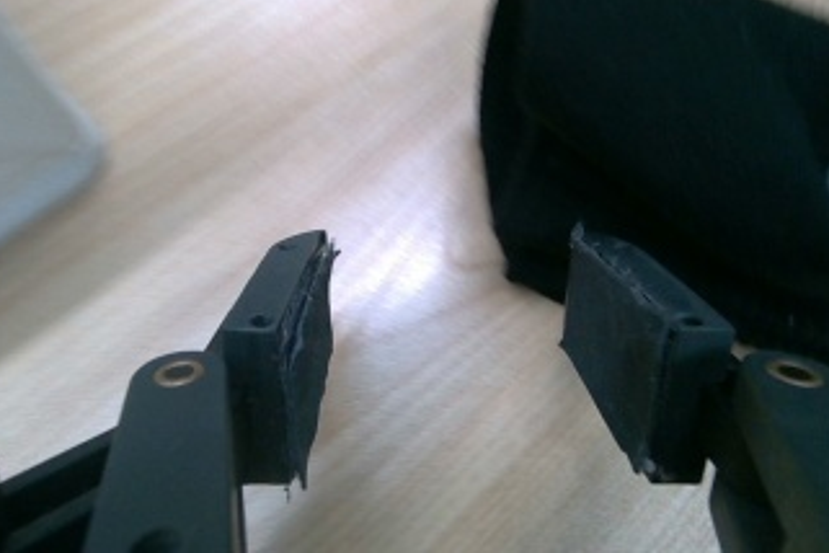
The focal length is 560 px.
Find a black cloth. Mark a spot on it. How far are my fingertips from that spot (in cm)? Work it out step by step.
Where the fingertips would meet: at (438, 280), depth ≈ 11.4 cm
Black cloth: at (677, 94), depth ≈ 8.9 cm
Forward = object depth − fingertip depth = 8.9 − 11.4 = -2.5 cm
Right of the fingertips ≈ 3.6 cm
Down from the fingertips ≈ -3.1 cm
Straight-line distance = √(forward² + right² + down²) = √((-2.5)² + 3.6² + (-3.1)²) = 5.4 cm
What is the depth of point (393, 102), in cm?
14.8
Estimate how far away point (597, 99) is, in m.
0.09
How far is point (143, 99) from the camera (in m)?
0.15
